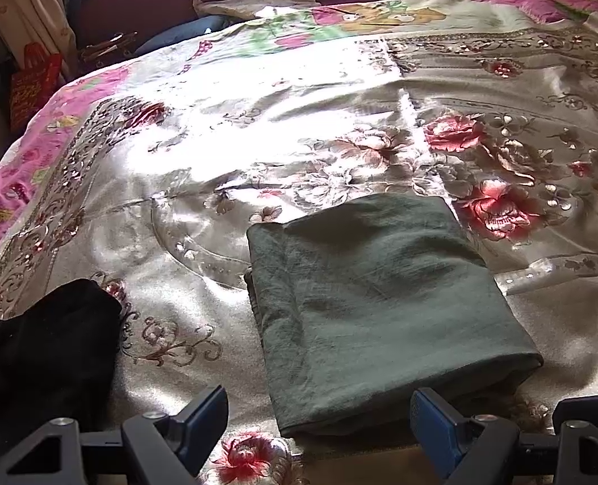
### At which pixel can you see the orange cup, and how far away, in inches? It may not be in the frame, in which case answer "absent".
absent

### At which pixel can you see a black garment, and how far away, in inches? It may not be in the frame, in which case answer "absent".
[27, 362], 14 inches

